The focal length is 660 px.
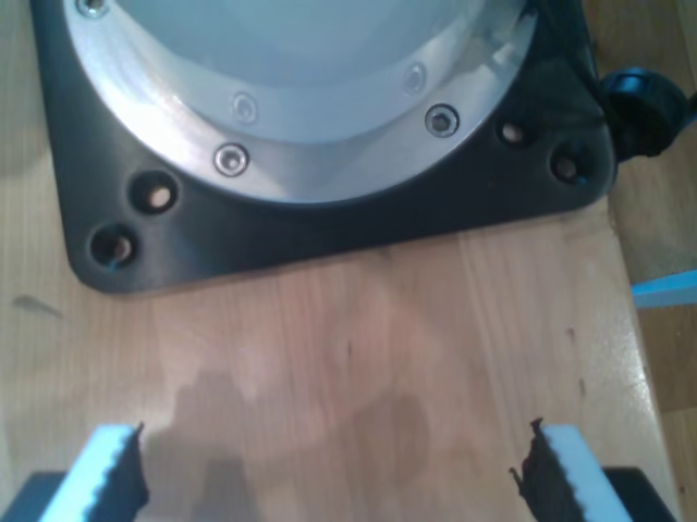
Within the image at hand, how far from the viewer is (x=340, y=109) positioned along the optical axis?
120 mm

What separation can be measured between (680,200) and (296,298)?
984mm

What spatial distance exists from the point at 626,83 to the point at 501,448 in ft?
0.35

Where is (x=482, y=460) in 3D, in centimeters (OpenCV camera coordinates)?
(3.5, 5.2, 17.7)

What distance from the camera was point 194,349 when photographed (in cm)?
17.8

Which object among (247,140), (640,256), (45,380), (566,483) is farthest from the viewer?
(640,256)

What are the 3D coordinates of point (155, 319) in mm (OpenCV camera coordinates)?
(-52, 14, 178)

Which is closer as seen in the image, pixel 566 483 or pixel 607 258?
pixel 566 483

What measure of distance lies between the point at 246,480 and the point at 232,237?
6.4 cm

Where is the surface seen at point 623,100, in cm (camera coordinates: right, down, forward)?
(7.5, -4.5, 18.4)

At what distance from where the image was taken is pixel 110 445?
0.12 metres

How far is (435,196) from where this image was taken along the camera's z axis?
165 mm

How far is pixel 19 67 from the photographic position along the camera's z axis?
18.4 centimetres

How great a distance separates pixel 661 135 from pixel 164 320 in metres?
0.14

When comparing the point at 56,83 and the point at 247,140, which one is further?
the point at 56,83

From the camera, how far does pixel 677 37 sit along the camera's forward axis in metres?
1.08

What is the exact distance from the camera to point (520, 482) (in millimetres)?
177

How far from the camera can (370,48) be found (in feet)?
0.32

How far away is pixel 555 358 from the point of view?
180mm

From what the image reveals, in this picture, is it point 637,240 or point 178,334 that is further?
point 637,240

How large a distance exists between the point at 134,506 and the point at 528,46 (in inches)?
5.20

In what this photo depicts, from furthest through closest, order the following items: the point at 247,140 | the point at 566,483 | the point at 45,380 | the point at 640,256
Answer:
1. the point at 640,256
2. the point at 45,380
3. the point at 247,140
4. the point at 566,483

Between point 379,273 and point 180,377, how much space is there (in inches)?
2.37
